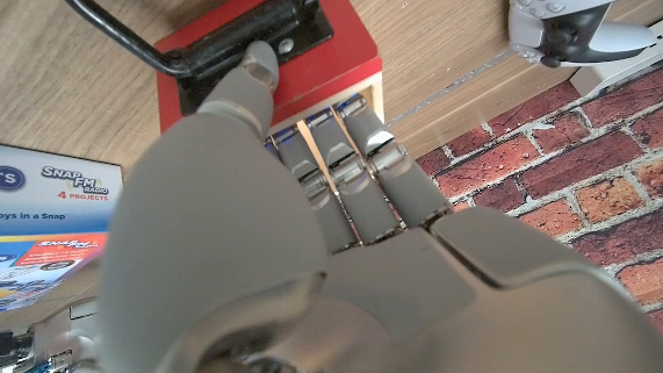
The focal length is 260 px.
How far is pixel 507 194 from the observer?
572 millimetres

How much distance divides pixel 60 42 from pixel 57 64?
0.055 feet

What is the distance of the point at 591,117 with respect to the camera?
550 millimetres

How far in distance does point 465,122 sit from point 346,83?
0.50m

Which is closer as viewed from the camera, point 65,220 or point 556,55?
point 65,220

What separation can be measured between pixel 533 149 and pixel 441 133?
19.6 centimetres

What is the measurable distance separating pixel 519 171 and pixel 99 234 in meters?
0.70

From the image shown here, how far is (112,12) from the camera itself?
13.7 centimetres

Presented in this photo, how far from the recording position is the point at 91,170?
0.22 metres

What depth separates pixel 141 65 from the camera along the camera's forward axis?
16.8cm

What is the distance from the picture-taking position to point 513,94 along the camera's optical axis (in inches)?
20.19

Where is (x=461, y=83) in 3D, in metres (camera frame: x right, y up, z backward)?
(0.182, 0.135, -0.384)

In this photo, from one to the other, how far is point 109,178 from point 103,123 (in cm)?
5.9

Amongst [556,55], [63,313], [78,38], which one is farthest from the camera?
[63,313]

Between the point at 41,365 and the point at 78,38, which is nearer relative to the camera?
the point at 78,38

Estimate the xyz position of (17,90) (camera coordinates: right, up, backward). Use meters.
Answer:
(-0.197, 0.056, -0.148)

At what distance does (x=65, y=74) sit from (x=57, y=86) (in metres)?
0.01

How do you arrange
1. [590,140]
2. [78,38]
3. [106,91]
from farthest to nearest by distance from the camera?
[590,140] → [106,91] → [78,38]

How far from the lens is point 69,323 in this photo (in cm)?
33.0

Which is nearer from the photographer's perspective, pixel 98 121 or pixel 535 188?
pixel 98 121

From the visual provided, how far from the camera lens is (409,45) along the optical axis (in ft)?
0.88

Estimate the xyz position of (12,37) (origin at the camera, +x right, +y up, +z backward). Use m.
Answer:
(-0.172, 0.073, -0.126)

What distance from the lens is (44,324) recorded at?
315mm
